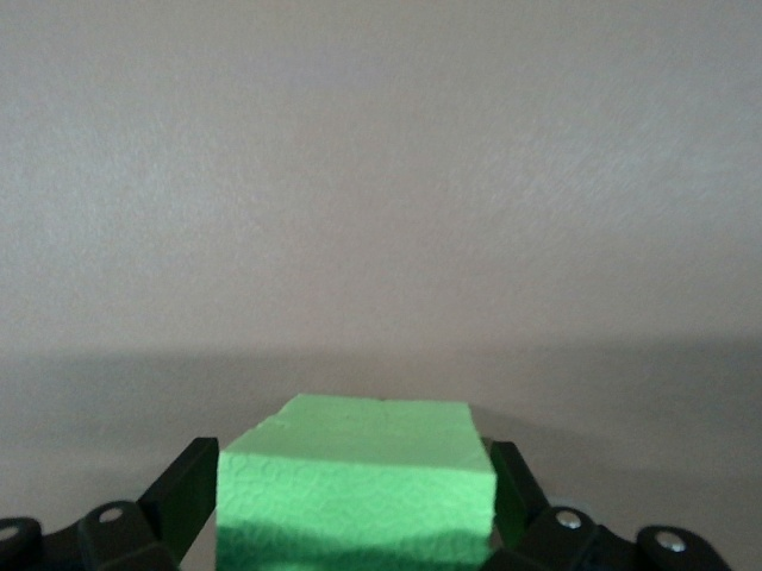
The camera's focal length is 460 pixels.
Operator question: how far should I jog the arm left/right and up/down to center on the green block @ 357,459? 0.00 m right and 0.03 m up, then it's aligned.
